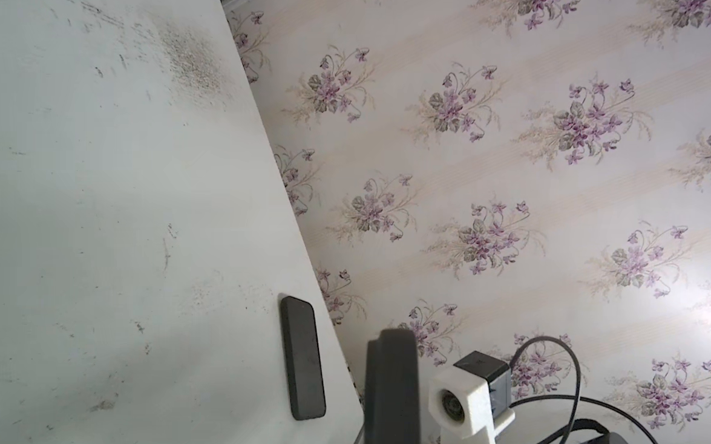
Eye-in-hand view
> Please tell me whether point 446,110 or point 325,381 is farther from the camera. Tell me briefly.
The farther one is point 446,110.
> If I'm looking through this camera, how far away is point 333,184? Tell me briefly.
It's about 29.8 inches away.
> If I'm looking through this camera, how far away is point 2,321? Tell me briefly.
The depth is 10.3 inches.
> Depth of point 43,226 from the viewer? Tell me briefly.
I'd estimate 12.1 inches.
